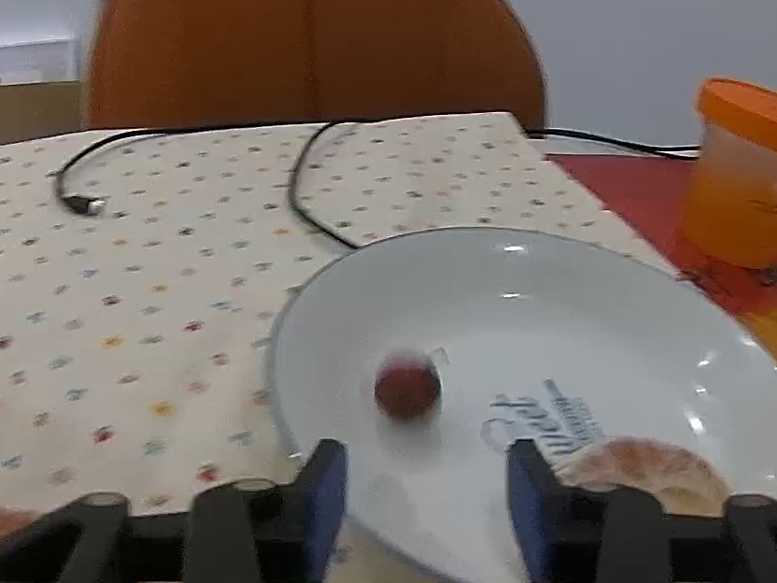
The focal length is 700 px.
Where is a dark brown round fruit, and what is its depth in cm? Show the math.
Pixel: (408, 391)
Edge pixels: (374, 389), (440, 389)
Apparent size = 440 - 374 = 66 px
True size ≈ 2.4 cm
Distance = focal length * true size / apparent size = 700 * 2.4 / 66 = 25.5 cm
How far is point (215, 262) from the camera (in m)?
0.340
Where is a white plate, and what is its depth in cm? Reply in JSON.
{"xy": [564, 344], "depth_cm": 31.2}
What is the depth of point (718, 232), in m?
0.431
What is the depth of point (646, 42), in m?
1.120
